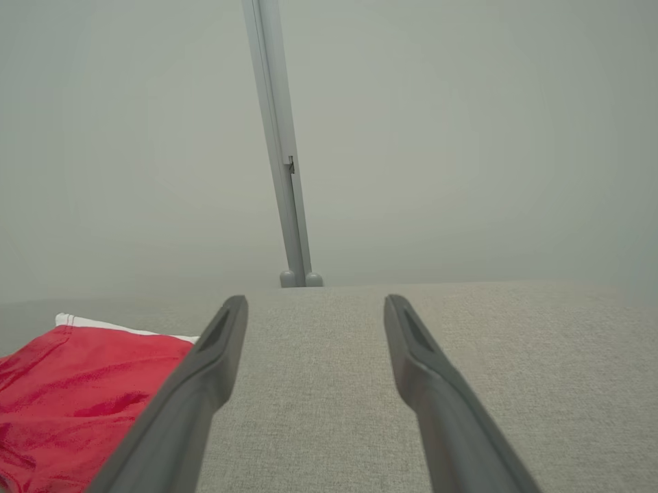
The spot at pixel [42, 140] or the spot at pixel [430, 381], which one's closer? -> spot at pixel [430, 381]
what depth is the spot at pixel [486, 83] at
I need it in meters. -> 0.609
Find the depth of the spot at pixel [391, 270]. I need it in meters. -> 0.773
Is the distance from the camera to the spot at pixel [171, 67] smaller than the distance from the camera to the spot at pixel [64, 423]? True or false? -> False
